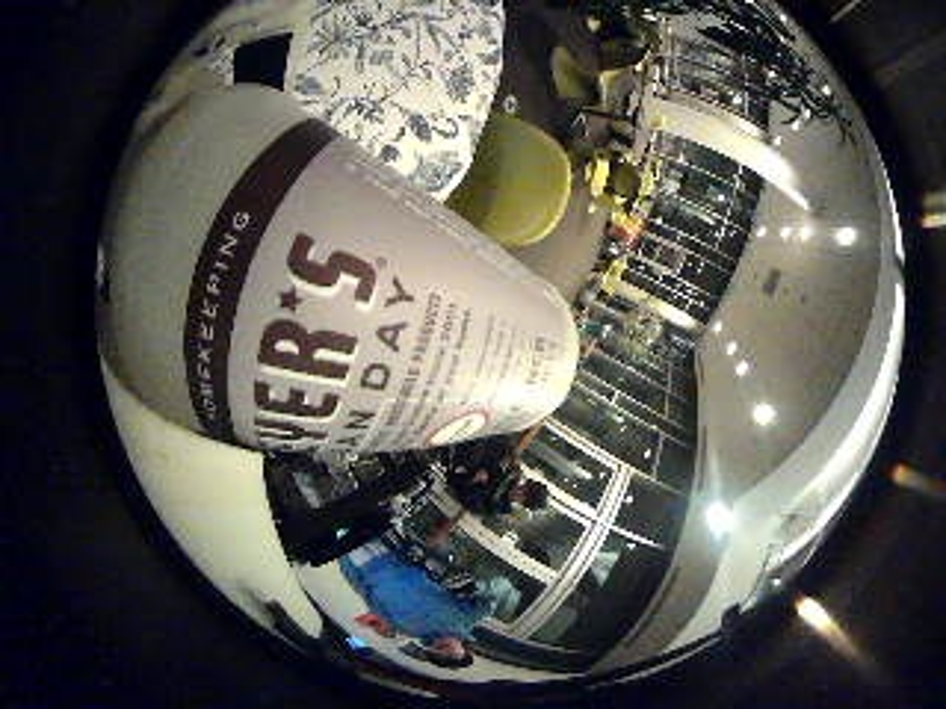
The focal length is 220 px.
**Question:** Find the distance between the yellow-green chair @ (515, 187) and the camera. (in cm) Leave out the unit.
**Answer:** 68.1

